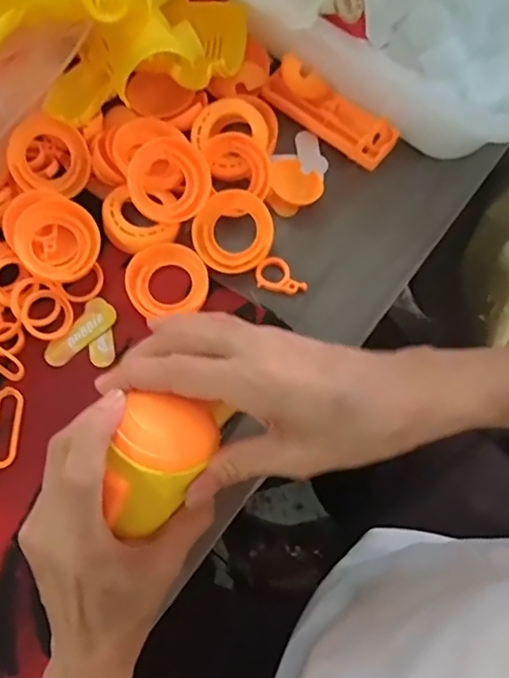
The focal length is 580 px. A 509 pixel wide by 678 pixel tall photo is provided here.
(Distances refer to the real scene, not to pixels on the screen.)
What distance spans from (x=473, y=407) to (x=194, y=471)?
0.133m

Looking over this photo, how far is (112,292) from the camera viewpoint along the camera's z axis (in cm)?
41.6

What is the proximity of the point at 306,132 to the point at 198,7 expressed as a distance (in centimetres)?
12.3

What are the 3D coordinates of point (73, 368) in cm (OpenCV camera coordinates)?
(-12.8, 2.1, 40.1)

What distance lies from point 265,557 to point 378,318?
0.925 ft

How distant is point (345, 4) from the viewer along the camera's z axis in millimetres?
374

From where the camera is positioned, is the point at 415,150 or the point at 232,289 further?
the point at 415,150

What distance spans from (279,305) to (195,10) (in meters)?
0.235

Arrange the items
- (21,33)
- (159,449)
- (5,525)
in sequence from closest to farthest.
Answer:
(159,449), (5,525), (21,33)

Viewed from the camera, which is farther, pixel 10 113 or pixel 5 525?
pixel 10 113

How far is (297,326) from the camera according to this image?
16.29 inches

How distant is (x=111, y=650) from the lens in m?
0.282

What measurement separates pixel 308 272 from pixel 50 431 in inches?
8.48

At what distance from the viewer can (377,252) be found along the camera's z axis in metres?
0.440

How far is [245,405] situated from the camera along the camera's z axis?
0.252 metres

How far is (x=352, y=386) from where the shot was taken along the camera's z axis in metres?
0.260

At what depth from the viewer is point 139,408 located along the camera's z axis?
26.0 centimetres

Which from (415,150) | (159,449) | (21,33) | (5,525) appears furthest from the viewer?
(415,150)

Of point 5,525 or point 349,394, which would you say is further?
point 5,525

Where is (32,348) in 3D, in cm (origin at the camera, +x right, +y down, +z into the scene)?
(-15.7, 0.7, 40.1)

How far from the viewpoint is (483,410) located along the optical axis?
0.913 feet

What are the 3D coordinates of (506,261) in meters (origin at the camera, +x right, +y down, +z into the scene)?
(0.244, -0.075, 0.588)

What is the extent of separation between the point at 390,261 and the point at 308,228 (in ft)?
0.213
